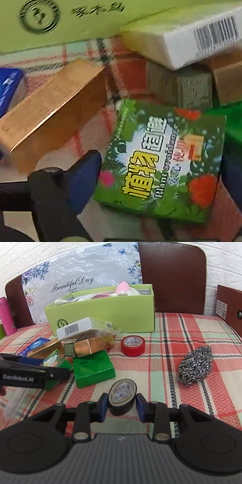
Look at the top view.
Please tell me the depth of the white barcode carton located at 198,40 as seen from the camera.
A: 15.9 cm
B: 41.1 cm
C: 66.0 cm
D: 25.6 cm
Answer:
A
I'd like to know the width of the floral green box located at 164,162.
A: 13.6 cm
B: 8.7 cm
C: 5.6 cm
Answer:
C
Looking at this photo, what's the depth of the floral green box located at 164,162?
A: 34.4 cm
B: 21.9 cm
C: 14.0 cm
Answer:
C
